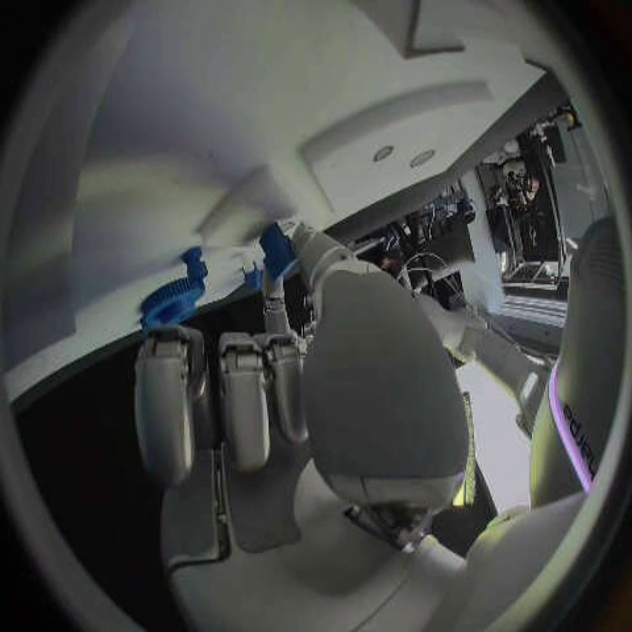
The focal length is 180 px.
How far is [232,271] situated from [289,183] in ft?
0.435

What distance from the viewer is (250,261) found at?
0.196m

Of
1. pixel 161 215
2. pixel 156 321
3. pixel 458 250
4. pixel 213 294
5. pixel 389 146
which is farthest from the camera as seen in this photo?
pixel 458 250

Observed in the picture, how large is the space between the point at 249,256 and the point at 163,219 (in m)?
0.119

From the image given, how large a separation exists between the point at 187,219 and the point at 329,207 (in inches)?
4.90

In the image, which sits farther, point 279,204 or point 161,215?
point 279,204

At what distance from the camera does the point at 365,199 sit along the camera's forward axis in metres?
0.159

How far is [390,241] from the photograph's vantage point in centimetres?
129.8

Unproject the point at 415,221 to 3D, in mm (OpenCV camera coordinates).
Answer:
(367, -269, 532)

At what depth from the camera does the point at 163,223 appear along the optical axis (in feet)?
0.194

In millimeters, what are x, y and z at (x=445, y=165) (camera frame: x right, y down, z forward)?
(154, -139, 140)

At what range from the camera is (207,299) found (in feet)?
0.790

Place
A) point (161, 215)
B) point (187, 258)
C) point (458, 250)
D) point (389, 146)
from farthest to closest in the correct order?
point (458, 250)
point (187, 258)
point (389, 146)
point (161, 215)

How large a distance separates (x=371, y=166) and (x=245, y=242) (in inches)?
3.78

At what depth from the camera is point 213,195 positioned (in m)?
0.067

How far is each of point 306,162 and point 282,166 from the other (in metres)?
0.013

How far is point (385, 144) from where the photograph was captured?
0.236 ft

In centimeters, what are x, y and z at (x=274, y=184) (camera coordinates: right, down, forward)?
(-1.8, -5.1, 7.5)

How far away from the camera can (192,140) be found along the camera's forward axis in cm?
3.7

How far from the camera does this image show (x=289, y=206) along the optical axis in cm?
10.8

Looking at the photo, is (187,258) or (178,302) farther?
(178,302)

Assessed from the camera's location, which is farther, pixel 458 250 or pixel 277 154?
pixel 458 250

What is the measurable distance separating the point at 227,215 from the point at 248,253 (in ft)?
0.299
